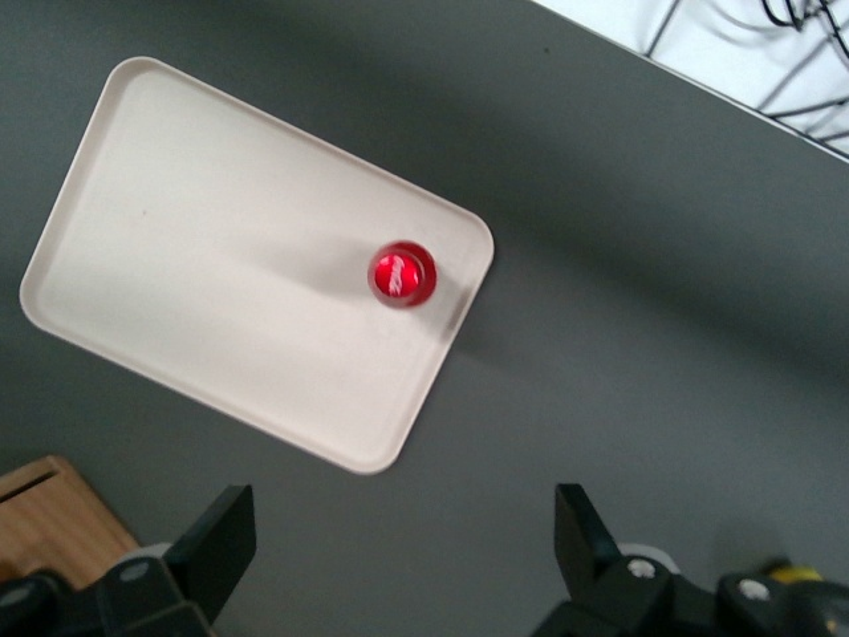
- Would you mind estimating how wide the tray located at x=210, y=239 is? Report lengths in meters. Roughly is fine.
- 0.27 metres.
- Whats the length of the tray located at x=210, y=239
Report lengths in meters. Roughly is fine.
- 0.39 metres.
